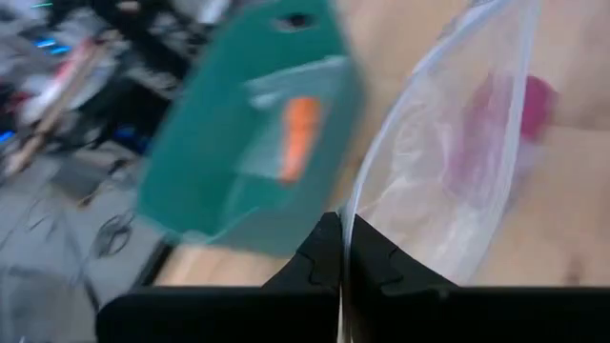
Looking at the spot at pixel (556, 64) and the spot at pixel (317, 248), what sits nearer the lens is the spot at pixel (317, 248).
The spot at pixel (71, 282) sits 2101 mm from the camera.
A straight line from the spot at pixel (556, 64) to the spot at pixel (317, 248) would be 313 mm long.
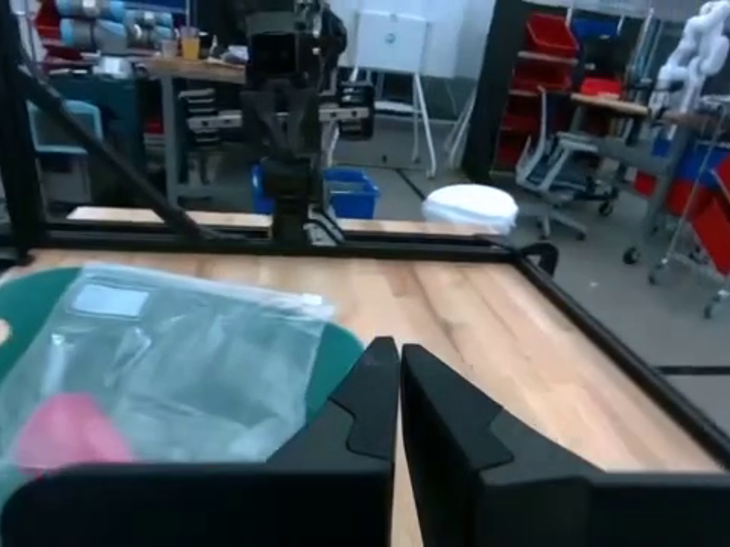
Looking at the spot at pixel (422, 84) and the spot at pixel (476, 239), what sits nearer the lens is the spot at pixel (476, 239).
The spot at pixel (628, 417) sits 484 mm from the camera.
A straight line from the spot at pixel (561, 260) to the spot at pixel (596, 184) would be 934 mm long.
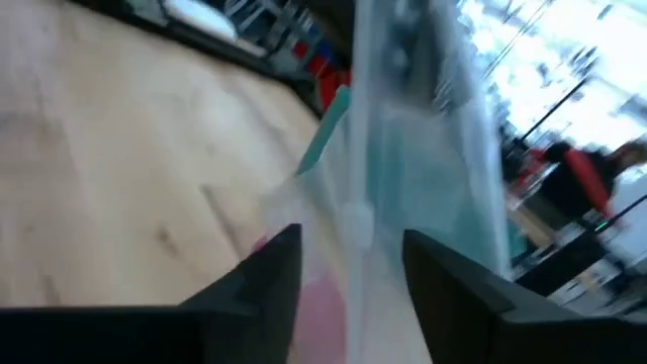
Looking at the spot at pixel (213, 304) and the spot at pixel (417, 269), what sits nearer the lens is the spot at pixel (213, 304).
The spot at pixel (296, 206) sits 371 mm from the camera.
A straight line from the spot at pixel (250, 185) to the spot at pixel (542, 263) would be 1741 mm long.
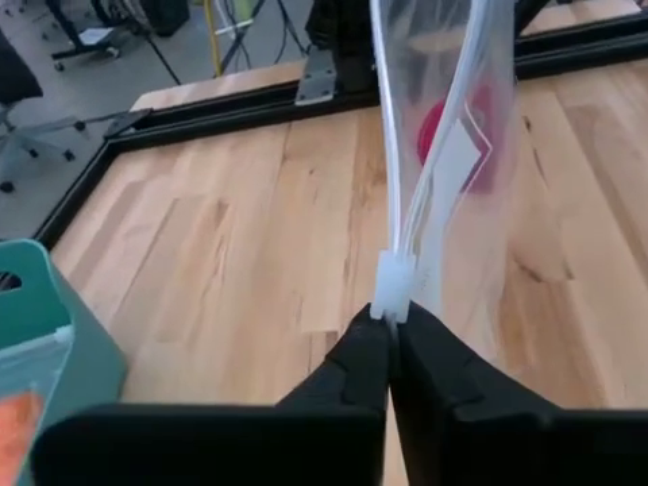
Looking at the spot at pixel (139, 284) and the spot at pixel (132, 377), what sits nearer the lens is the spot at pixel (132, 377).
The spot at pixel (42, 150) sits 3015 mm from the camera.
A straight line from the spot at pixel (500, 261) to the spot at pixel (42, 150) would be 3415 mm long.
